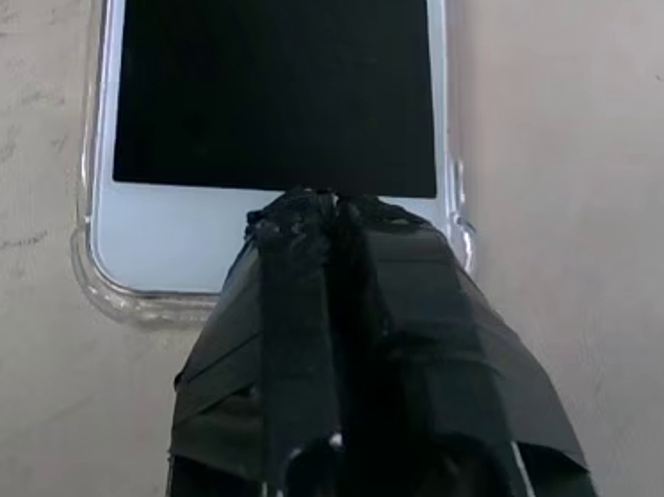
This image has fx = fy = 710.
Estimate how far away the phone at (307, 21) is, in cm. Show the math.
True size: about 5.7 cm
Opposite edges: (101, 40), (446, 9)
Apparent size = sqrt((446 - 101)^2 + (40 - 9)^2) = 346 px
Distance = focal length * true size / apparent size = 710 * 5.7 / 346 = 11.7 cm
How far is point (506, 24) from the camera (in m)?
0.116
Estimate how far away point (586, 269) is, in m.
0.106
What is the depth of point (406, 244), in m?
0.077
